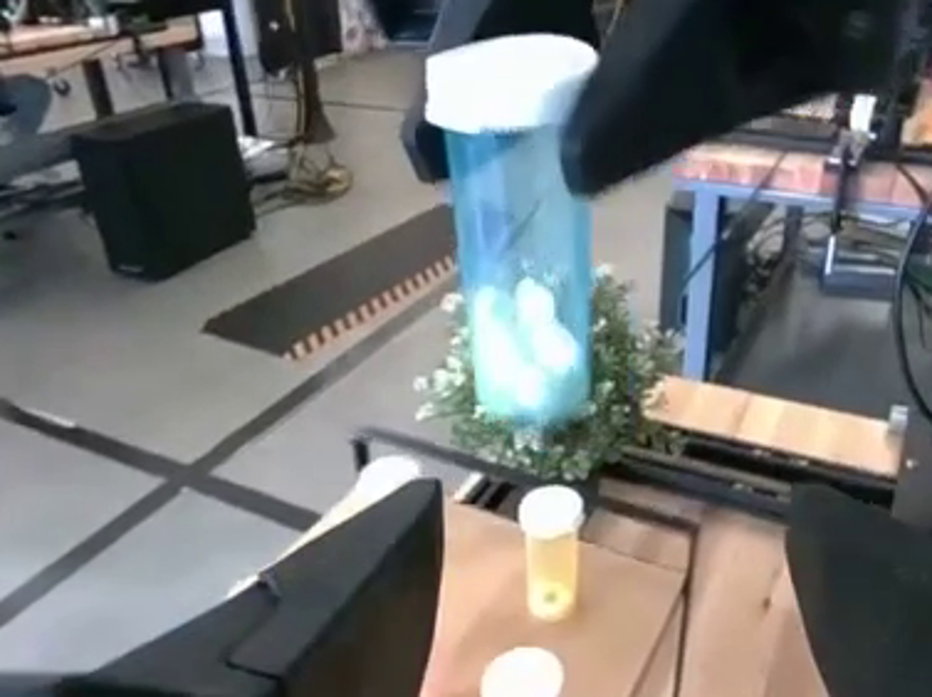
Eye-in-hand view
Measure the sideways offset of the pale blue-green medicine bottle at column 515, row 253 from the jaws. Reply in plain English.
The side-to-side move that centers the gripper on the pale blue-green medicine bottle at column 515, row 253 is 0.017 meters to the left.
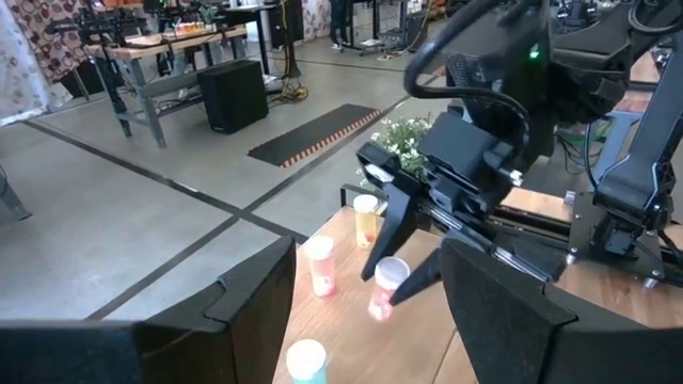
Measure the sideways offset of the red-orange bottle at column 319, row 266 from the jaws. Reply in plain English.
The side-to-side move that centers the gripper on the red-orange bottle at column 319, row 266 is 0.034 meters to the left.
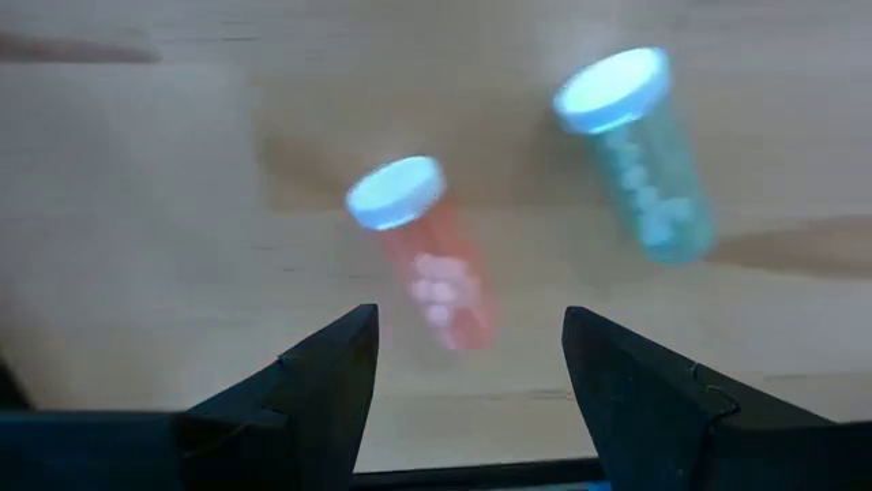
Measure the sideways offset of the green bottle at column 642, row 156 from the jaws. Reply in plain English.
The side-to-side move that centers the gripper on the green bottle at column 642, row 156 is 0.054 meters to the right.
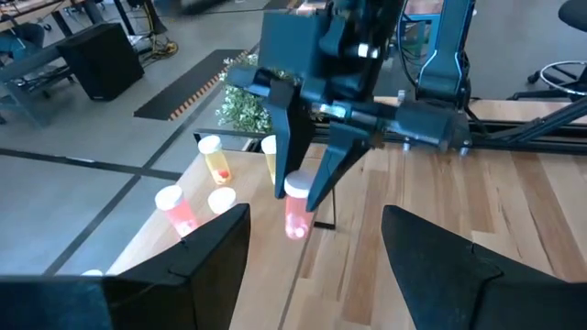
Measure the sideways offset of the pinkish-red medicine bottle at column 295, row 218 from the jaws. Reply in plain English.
The side-to-side move that centers the gripper on the pinkish-red medicine bottle at column 295, row 218 is 0.010 meters to the left.
